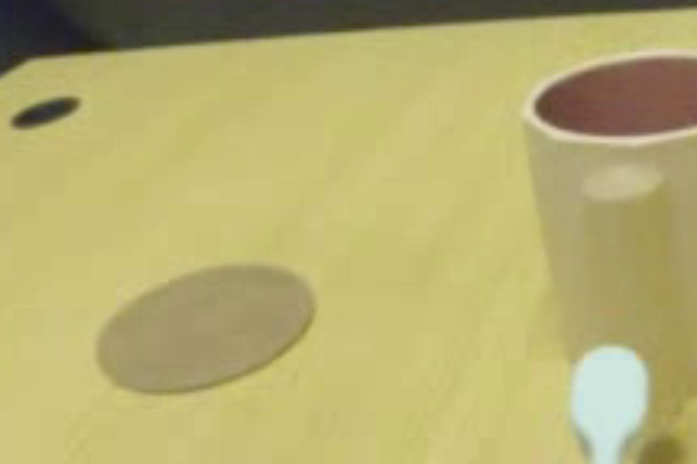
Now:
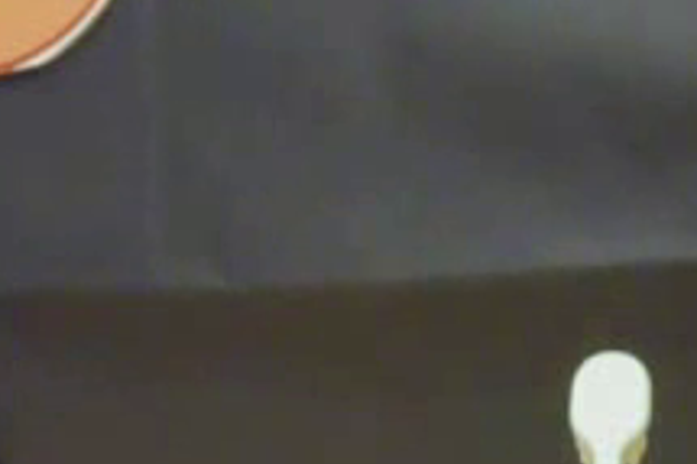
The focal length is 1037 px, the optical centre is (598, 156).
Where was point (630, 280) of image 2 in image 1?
out of view
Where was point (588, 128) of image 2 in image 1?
out of view
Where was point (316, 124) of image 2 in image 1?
out of view
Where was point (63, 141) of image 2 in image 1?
out of view
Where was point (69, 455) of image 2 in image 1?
out of view
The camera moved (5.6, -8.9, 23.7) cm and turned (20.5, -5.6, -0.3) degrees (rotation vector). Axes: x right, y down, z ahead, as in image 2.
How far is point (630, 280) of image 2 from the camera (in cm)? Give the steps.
In image 1: out of view, so can't triangulate
Depth: about 47.5 cm
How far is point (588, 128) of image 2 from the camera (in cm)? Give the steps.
In image 1: out of view, so can't triangulate
Depth: about 47.7 cm
